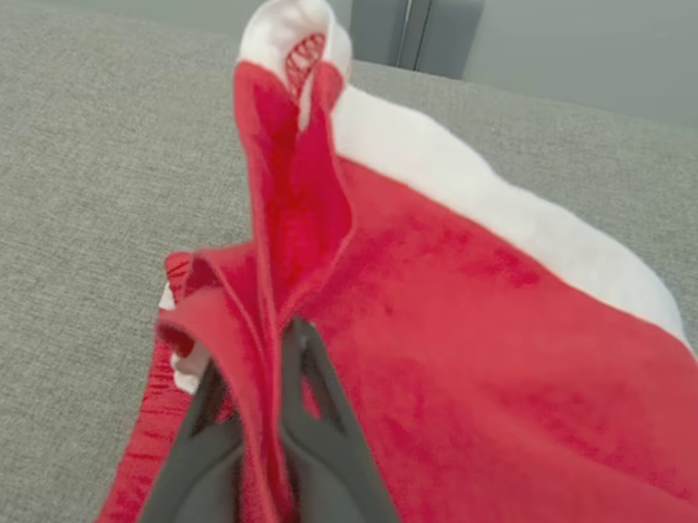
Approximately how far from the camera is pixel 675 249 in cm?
25.5

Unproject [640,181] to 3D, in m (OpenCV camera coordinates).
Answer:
(0.115, -0.031, 0.279)

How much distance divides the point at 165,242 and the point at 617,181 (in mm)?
181

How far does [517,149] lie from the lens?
282 mm

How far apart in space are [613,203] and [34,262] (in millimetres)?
219

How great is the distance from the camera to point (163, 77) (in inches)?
11.21

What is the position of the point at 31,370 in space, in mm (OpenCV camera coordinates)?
(-102, 35, 193)

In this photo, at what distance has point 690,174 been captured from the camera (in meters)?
0.289

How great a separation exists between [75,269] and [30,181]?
49 millimetres

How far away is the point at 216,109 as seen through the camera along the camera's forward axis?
0.274 meters

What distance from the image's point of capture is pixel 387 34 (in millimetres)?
590

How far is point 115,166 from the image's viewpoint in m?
0.246

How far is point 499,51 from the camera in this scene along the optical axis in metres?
0.589

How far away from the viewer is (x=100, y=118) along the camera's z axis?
0.262 metres

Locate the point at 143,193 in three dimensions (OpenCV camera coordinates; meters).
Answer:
(-0.079, -0.026, 0.239)

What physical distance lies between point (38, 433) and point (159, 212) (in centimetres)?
9.2

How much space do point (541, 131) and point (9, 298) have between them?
0.227 m

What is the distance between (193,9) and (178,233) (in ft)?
1.502
